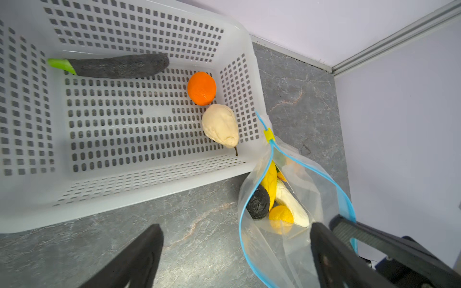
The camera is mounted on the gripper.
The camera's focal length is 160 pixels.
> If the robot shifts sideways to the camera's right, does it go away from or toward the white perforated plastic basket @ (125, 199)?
away from
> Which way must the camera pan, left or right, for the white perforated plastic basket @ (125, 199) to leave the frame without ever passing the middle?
right
